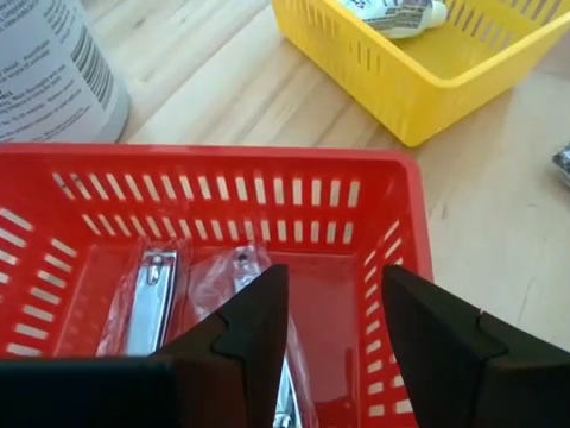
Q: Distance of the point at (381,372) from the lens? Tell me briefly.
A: Estimated at 127 mm.
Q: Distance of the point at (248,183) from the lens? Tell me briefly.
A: Estimated at 136 mm.
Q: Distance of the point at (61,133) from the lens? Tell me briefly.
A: Estimated at 178 mm.
